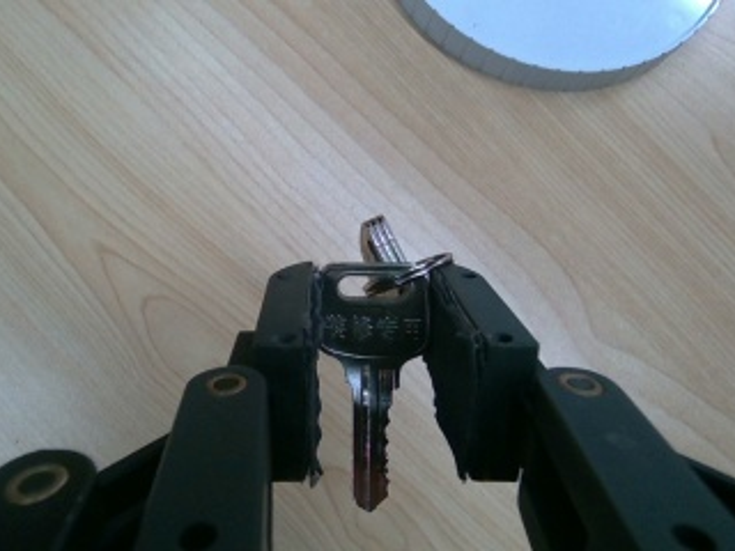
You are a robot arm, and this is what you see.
<question>Depth estimate for the surface at [566, 340], please.</question>
<answer>It's roughly 218 mm from the lens.</answer>
<question>Give an estimate of the distance between the surface at [566, 340] and the surface at [24, 451].</question>
<answer>~224 mm</answer>
<question>depth of the surface at [347, 354]</question>
<answer>Somewhere near 100 mm.</answer>
<question>Need the closer of the surface at [501, 24] and the surface at [24, 451] to the camera.</question>
<answer>The surface at [24, 451] is nearer.</answer>
<question>Checking: how far is the surface at [288, 425] from my camera right now?</question>
<answer>78 mm, roughly.</answer>
<question>How far does the camera sit from the surface at [345, 175]?</question>
<answer>217 mm from the camera.</answer>
